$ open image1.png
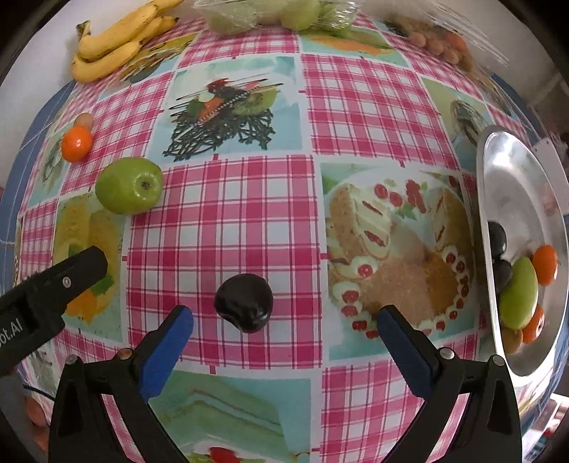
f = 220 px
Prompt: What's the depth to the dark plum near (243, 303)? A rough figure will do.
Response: About 0.09 metres

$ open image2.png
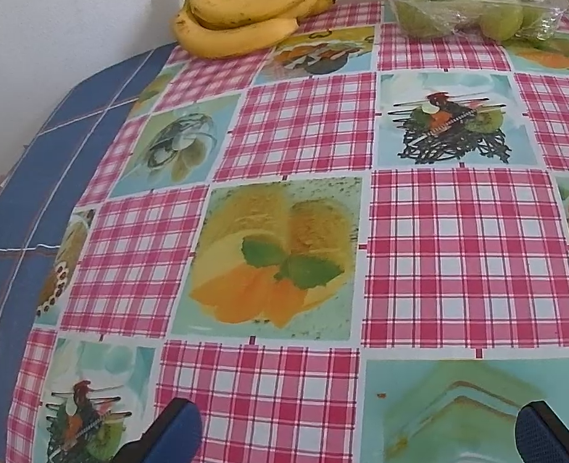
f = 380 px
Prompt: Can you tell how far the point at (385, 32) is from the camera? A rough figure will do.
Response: About 0.37 metres

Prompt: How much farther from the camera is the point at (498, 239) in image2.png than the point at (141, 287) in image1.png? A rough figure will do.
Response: 0.08 metres

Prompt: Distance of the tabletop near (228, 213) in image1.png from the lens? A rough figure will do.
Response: About 0.12 metres

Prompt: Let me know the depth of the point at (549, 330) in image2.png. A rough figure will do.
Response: About 0.15 metres

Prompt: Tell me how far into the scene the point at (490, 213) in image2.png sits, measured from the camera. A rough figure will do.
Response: About 0.20 metres

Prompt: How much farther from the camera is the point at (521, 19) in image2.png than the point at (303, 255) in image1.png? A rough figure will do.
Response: 0.16 metres

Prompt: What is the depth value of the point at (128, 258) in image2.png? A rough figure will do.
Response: About 0.28 metres

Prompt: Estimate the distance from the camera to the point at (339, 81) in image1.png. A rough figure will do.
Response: About 0.14 metres

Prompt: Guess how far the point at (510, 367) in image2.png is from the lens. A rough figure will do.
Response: About 0.15 metres

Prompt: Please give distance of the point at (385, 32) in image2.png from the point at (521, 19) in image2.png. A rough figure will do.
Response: About 0.15 metres

